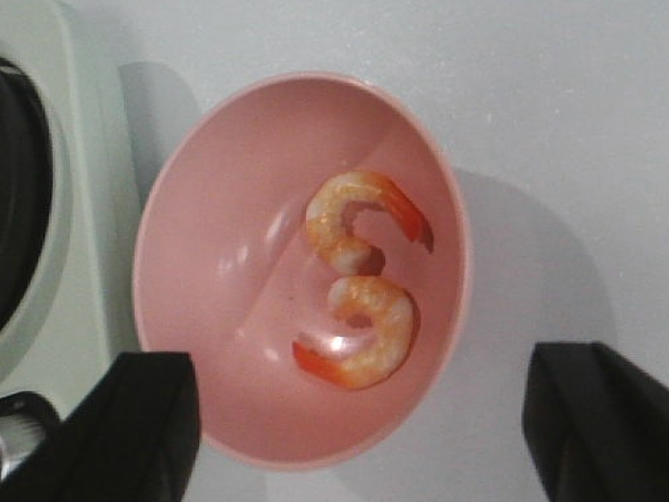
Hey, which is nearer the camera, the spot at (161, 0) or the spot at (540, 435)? spot at (540, 435)
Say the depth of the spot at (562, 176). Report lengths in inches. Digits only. 9
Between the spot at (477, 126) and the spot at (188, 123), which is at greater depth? spot at (188, 123)
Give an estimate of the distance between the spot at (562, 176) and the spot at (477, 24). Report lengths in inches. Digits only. 3
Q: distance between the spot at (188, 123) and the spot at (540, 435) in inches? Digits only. 10
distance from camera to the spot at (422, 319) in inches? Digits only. 10
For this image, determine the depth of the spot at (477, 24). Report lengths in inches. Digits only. 10
